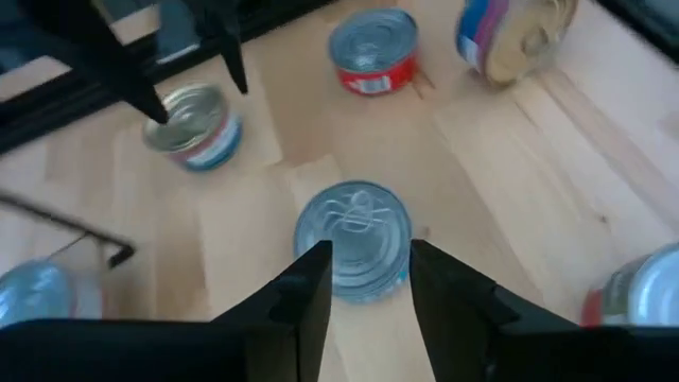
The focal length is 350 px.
(1) Test item: indicate whether the multicoloured can near (514, 31) is located left or right of the gripper.
Solution: right
(2) Along the approach axis, how far is the multicoloured can near (514, 31) ahead of the jaws? Give it in inches. Number only.
Solution: 7.4
(3) Vertical misalignment, gripper frame, to the multicoloured can near (514, 31): how much and which way? Give it in inches. Number only. Positive means down.
Solution: -3.3
(4) Under 6 in from my fingertips to the red-sided can near (370, 48)?
Solution: no
